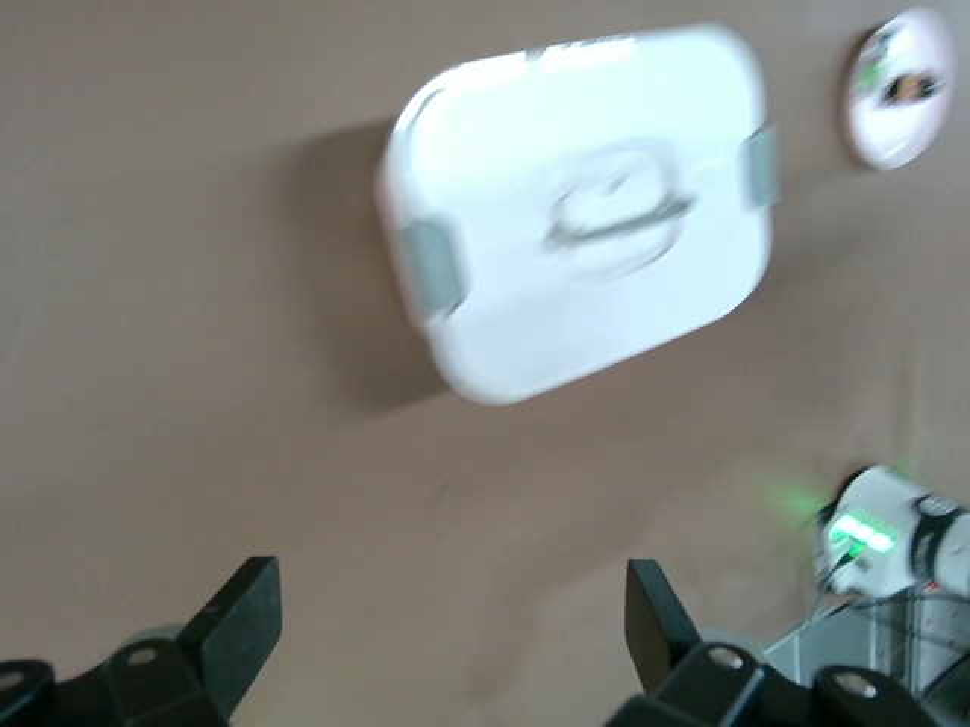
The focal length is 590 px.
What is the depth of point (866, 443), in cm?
93.3
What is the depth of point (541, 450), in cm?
66.5
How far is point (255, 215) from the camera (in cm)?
48.9
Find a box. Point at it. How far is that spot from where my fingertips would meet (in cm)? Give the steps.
Where the fingertips would meet: pixel (452, 592), depth ≈ 16.4 cm
Box: pixel (585, 205), depth ≈ 44.6 cm
Ahead = object depth − fingertip depth = 44.6 − 16.4 = 28.2 cm
Right of the fingertips ≈ 8.3 cm
Down from the fingertips ≈ -18.8 cm
Distance = √(ahead² + right² + down²) = √(28.2² + 8.3² + (-18.8)²) = 34.9 cm
